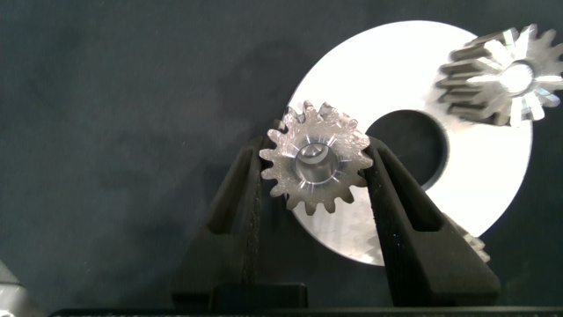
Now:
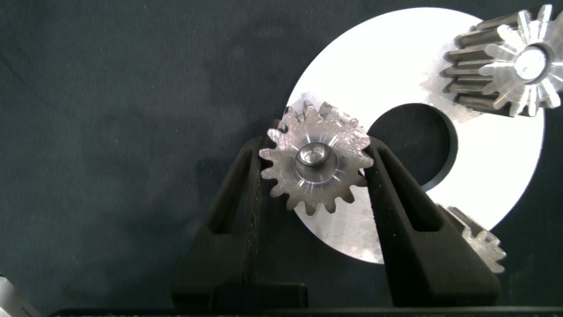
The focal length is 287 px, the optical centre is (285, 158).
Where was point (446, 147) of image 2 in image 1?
[438, 155]
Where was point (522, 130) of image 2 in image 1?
[509, 140]
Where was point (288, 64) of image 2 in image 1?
[287, 81]
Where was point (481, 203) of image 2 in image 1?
[474, 211]
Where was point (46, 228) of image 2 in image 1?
[60, 236]
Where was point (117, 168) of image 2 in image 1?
[128, 179]
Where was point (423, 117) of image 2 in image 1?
[418, 127]
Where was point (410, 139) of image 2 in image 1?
[403, 150]
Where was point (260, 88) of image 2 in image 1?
[261, 103]
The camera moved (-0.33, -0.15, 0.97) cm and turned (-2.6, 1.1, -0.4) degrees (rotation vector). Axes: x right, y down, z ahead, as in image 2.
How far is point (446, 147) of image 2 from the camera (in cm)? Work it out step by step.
Match in image 1: (438, 155)
Lens distortion: small
With the camera's turn undone = (438, 155) rotated by (2.6, -1.1, 0.4) degrees = (431, 143)
Parallax in x = 431 - 446 = -15 px
Pixels from centre = 431 - 285 = 146 px
Depth = (focal length * move right - pixels from centre * move ahead) / parallax = (287 * (-0.33) - 146 * 0.97) / (-15) = (-94.71 - 141.62) / (-15) = -236.33 / (-15) = 15.8 cm
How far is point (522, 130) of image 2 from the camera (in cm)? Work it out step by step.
Match in image 1: (509, 140)
Lens distortion: small
With the camera's turn undone = (509, 140) rotated by (2.6, -1.1, 0.4) degrees = (501, 129)
Parallax in x = 501 - 522 = -21 px
Pixels from centre = 501 - 285 = 216 px
Depth = (focal length * move right - pixels from centre * move ahead) / parallax = (287 * (-0.33) - 216 * 0.97) / (-21) = (-94.71 - 209.52) / (-21) = -304.23 / (-21) = 14.5 cm
